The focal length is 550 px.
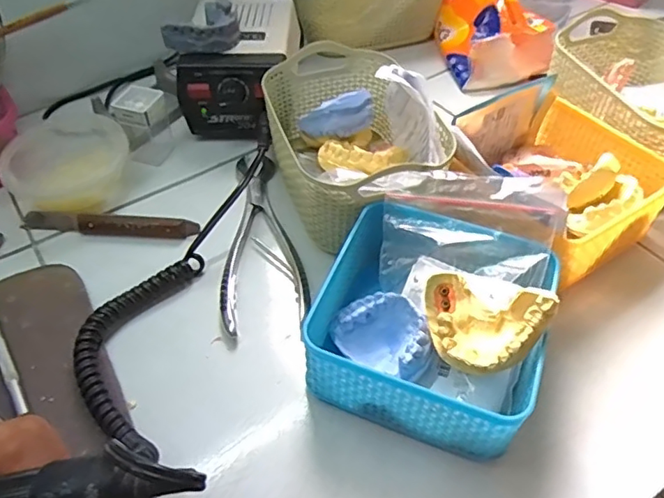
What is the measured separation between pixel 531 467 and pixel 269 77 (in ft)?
1.142

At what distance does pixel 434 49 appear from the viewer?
0.643 m

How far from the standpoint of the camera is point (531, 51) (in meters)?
0.573

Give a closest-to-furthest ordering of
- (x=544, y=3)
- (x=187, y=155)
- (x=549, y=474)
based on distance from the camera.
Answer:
(x=549, y=474) → (x=187, y=155) → (x=544, y=3)

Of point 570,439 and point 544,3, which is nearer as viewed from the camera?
point 570,439

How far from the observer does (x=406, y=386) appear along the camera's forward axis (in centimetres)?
30.6

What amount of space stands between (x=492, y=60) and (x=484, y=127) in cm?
17.8

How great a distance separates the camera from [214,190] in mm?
494

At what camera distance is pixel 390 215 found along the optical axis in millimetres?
385

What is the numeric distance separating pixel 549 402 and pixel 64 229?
0.398 meters

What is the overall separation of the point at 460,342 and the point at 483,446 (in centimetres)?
5.8

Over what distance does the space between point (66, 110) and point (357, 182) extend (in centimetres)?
37.1

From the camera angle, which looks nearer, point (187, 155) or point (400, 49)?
point (187, 155)

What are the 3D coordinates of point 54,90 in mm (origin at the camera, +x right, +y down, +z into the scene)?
(-322, -184, 628)

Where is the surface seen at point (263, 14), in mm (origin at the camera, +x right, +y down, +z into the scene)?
(-66, -224, 526)

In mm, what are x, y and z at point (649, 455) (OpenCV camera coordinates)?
(190, 124, 342)

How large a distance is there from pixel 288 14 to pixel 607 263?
0.362 m

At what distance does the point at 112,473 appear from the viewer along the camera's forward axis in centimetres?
20.4

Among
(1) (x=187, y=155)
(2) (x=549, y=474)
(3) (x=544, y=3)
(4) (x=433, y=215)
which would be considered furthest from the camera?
(3) (x=544, y=3)

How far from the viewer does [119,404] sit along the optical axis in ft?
1.141

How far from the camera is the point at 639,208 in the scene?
398 millimetres

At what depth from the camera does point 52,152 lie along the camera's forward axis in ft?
1.607

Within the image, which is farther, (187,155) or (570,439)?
(187,155)
